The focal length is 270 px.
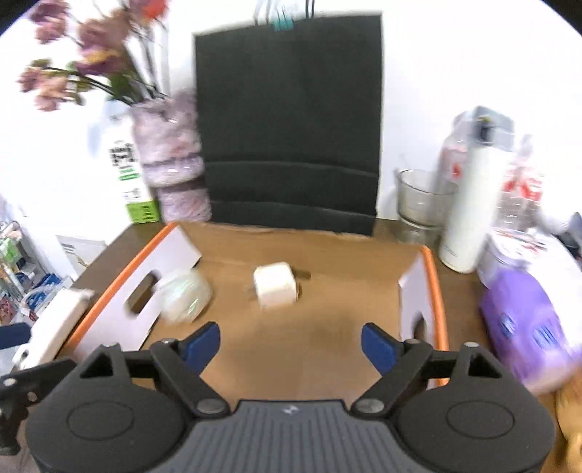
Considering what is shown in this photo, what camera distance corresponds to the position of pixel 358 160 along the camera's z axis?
0.30 meters

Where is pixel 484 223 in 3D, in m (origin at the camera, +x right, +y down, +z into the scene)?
(0.248, -0.050, 0.286)

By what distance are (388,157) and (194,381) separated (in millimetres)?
422

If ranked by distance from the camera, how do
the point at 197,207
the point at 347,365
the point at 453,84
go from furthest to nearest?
the point at 197,207 > the point at 453,84 > the point at 347,365

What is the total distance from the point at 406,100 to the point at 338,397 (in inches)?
15.71

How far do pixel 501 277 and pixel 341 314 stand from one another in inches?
7.67

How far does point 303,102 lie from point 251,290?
236 mm

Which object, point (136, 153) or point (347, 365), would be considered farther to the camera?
point (136, 153)

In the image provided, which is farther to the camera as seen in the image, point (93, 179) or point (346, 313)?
point (93, 179)

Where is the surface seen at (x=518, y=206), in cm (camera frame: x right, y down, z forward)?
(36.4, -9.0, 31.9)

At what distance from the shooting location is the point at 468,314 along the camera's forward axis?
28.2cm

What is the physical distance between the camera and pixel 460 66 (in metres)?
0.26

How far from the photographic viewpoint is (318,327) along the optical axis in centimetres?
28.6

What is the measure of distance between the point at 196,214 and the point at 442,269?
40.6 centimetres

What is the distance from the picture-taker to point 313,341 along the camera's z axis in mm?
272

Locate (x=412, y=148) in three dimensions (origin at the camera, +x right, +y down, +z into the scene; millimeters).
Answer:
(188, -179, 372)

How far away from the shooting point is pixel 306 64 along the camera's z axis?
249 mm

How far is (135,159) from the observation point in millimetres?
402

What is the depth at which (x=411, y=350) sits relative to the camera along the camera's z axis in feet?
0.28

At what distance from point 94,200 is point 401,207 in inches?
31.77

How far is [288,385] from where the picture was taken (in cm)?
23.7

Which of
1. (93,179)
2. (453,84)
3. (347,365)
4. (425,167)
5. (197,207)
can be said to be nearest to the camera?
(347,365)

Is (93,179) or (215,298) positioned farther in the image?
(93,179)
